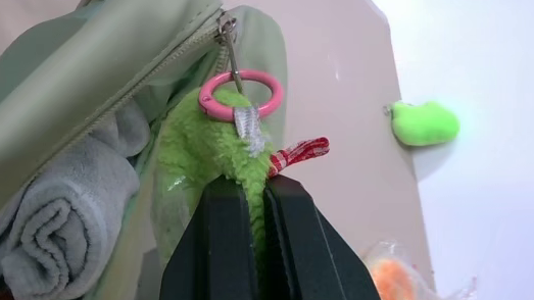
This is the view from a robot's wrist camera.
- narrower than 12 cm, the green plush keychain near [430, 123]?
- yes
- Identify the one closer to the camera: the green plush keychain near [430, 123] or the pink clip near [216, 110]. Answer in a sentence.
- Between the pink clip near [216, 110] and the green plush keychain near [430, 123], the nearer to the camera turns out to be the pink clip.
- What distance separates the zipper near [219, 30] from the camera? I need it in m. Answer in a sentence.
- The z-distance from the camera to the zipper near [219, 30] is 0.109 m.
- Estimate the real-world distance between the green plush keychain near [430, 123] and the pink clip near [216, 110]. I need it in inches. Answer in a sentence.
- The direct distance between the green plush keychain near [430, 123] and the pink clip near [216, 110] works out to 24.2 in.
